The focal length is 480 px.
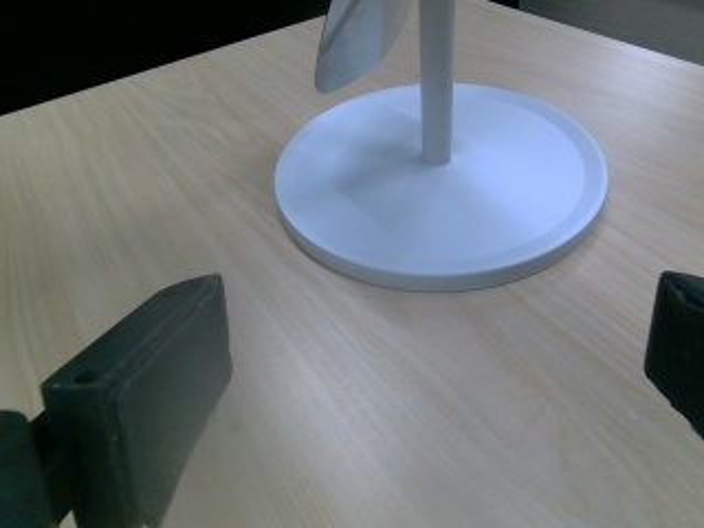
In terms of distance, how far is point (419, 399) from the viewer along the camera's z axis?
200 millimetres

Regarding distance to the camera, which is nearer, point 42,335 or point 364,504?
point 364,504

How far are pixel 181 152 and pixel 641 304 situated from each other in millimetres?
324

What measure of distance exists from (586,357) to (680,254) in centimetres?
9.1

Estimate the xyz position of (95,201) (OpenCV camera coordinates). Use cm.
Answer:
(-17.2, -4.3, 33.9)

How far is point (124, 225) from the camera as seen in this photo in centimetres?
31.5

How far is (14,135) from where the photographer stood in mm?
426

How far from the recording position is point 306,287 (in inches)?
10.03

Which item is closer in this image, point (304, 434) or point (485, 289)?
point (304, 434)

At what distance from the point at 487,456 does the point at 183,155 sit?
0.988ft

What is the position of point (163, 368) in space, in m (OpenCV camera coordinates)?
(-0.026, 0.015, 0.069)

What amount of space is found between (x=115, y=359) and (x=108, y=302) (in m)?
0.226

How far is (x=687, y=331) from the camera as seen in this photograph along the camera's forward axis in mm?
77

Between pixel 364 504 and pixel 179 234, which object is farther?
pixel 179 234

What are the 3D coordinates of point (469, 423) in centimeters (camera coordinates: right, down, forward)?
(4.8, 6.4, 18.9)

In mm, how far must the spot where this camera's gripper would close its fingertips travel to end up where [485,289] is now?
135

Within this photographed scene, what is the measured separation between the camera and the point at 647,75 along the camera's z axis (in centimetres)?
37.2

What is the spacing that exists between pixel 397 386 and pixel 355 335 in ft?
0.112

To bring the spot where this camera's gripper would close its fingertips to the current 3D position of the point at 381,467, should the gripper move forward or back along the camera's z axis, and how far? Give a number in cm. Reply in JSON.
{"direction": "forward", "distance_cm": 7.1}

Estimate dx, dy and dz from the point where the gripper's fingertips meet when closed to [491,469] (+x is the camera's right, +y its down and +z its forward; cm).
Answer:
(3.3, 7.1, 6.4)

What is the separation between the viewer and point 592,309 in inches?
8.63

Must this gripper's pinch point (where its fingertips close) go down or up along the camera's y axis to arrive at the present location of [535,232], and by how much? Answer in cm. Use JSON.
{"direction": "up", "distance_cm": 2.3}

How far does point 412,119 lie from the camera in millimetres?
340

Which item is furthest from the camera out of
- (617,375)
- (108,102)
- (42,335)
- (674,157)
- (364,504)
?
(108,102)

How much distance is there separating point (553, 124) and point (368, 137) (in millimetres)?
128

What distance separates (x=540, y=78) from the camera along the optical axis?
1.284ft

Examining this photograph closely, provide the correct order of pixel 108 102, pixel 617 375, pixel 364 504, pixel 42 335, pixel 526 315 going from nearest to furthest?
pixel 364 504
pixel 617 375
pixel 526 315
pixel 42 335
pixel 108 102
